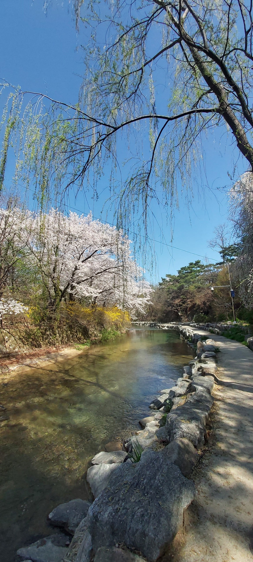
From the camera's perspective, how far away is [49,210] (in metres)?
2.45

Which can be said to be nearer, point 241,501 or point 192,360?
point 241,501

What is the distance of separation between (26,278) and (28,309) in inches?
49.7

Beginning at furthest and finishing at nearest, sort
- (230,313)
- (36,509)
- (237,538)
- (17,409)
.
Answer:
(230,313) > (17,409) > (36,509) > (237,538)

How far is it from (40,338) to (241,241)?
9288 mm

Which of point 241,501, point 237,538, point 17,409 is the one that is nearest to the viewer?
point 237,538

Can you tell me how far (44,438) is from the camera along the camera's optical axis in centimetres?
384

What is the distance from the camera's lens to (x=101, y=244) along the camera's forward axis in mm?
13109

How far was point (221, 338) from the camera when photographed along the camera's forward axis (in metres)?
11.1

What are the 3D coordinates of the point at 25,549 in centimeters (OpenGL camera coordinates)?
(-86, -228, -190)

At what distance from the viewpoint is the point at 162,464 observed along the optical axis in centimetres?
172

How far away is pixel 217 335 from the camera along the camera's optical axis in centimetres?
1249

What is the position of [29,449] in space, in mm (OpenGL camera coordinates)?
(-1517, -2642, -3496)

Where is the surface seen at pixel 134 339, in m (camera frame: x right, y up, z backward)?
(0.58, -4.42, -16.78)

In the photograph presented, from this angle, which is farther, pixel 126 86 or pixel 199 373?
pixel 199 373

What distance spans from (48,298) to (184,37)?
9.70 m

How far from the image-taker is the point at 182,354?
35.5 ft

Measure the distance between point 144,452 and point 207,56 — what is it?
4412 mm

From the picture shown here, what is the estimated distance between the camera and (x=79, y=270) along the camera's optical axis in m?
12.1

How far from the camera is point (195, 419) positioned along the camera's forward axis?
99.3 inches

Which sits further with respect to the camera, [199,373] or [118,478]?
[199,373]

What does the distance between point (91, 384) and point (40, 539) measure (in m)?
4.68

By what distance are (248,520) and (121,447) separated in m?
2.42
